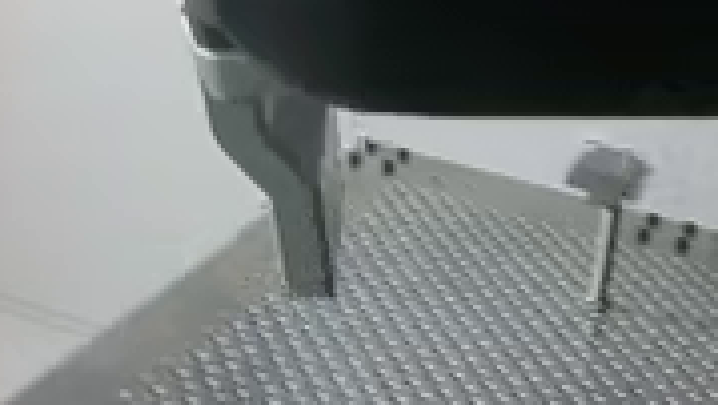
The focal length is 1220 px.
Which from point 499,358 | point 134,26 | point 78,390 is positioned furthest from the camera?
point 134,26

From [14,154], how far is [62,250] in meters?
0.163

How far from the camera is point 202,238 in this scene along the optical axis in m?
1.776

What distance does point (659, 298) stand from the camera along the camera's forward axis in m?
0.815

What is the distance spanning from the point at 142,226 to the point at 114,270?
108 millimetres

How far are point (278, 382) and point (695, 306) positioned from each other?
11.56 inches

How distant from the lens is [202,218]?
5.781ft

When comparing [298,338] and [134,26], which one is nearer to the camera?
[298,338]

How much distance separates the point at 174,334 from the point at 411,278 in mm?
169

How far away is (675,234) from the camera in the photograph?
35.59 inches

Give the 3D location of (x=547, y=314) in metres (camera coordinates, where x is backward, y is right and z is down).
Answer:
(-0.788, 0.123, 0.074)

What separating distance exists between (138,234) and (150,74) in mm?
261

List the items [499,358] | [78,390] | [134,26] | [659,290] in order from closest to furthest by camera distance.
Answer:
[78,390] < [499,358] < [659,290] < [134,26]

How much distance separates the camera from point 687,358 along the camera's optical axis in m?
0.747

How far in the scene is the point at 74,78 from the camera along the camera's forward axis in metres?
1.775

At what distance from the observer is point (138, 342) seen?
73.1cm

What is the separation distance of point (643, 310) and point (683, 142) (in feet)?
1.642

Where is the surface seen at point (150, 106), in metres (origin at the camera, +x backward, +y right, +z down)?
(-1.727, -0.289, -0.134)

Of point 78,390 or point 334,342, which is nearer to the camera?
point 78,390

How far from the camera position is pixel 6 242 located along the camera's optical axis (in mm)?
1980

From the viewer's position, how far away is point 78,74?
1.770 m

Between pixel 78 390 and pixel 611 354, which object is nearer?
pixel 78 390

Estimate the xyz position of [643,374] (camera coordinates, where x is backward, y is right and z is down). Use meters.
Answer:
(-0.730, 0.173, 0.105)
